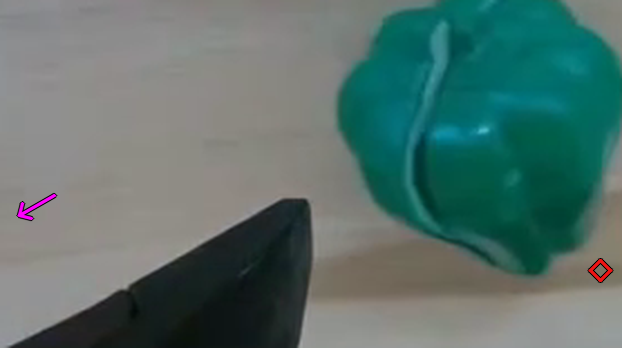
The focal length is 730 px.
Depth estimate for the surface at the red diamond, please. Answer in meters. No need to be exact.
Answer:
It's roughly 0.17 m from the lens.
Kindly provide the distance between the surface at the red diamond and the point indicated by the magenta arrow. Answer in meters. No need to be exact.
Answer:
Roughly 0.13 m.
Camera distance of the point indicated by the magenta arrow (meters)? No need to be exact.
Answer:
Somewhere near 0.17 m.
